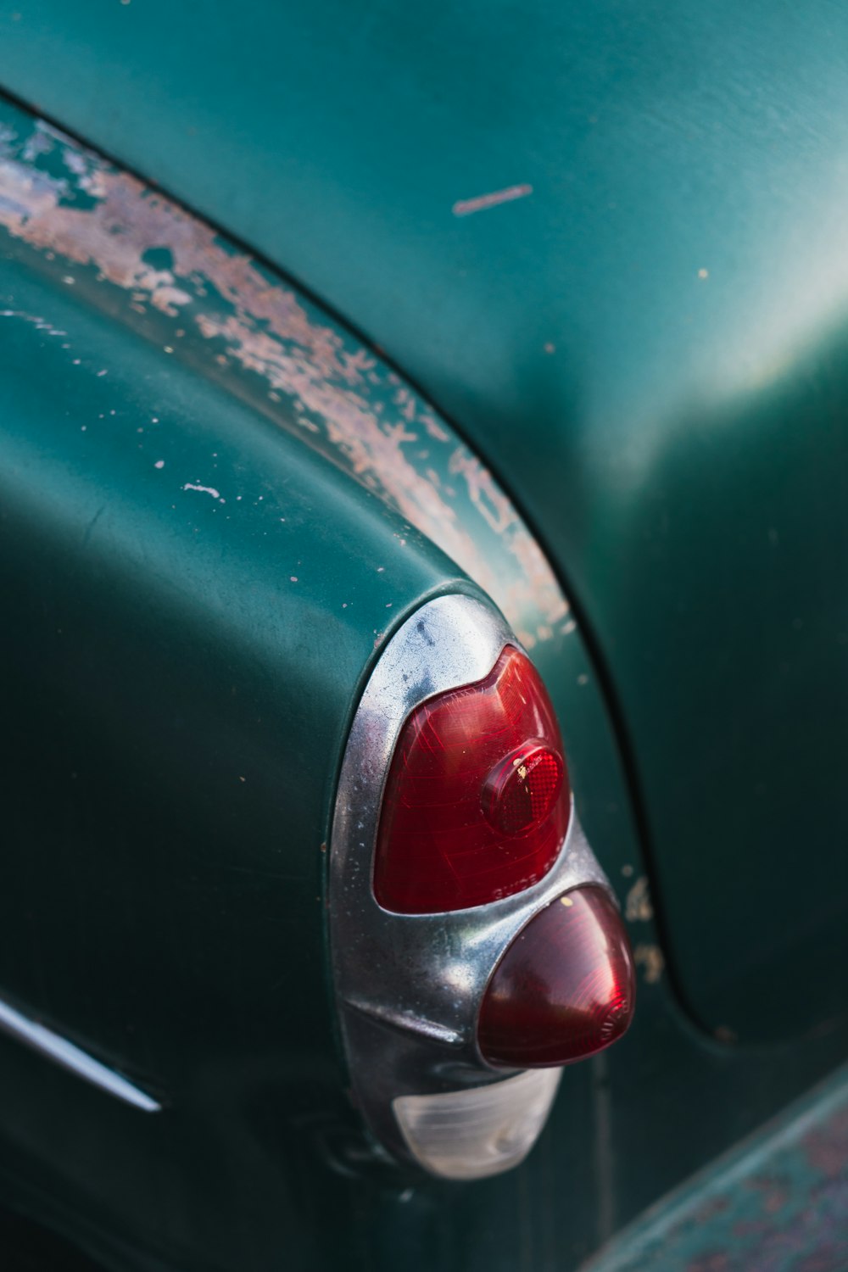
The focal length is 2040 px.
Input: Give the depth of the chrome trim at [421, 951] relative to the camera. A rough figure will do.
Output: About 35 inches
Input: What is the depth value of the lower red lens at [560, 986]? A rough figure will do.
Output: About 36 inches
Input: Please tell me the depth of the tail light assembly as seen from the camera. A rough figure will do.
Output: About 35 inches
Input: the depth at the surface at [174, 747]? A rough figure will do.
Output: About 35 inches
